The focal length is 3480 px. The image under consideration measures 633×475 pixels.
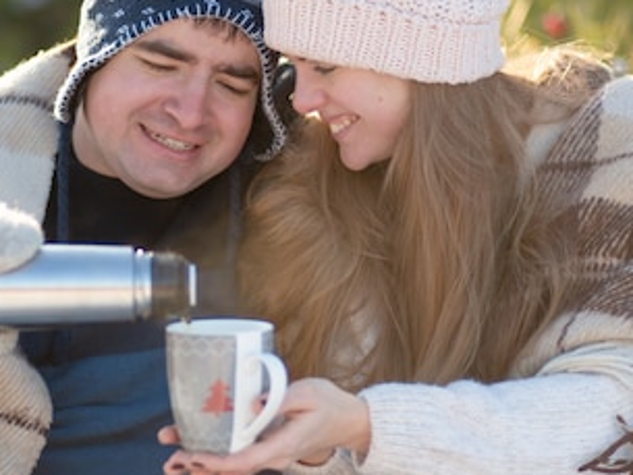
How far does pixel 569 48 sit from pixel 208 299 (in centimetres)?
62

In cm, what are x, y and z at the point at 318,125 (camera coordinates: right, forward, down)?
(0, 462, -15)

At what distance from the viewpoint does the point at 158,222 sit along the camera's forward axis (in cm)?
486

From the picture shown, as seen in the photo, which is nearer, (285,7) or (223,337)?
(223,337)

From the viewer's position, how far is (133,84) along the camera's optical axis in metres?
4.63

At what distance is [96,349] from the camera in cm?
463

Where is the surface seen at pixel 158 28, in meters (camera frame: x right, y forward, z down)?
(-0.21, 4.60, -0.28)

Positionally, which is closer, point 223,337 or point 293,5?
point 223,337

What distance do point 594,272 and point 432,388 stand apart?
371 millimetres

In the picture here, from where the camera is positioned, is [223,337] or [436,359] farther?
[436,359]

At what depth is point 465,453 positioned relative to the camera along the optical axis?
154 inches

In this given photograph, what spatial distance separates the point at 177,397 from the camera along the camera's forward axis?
3665 millimetres

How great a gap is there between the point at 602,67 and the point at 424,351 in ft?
1.84

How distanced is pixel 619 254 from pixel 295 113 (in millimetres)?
705

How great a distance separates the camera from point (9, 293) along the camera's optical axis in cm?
360

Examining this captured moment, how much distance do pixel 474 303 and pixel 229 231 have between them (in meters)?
0.61

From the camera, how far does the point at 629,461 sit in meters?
4.04

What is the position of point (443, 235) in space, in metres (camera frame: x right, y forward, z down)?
(0.16, 4.33, 0.00)

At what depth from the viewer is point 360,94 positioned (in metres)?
4.34

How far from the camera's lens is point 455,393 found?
398 centimetres

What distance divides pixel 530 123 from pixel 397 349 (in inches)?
14.5
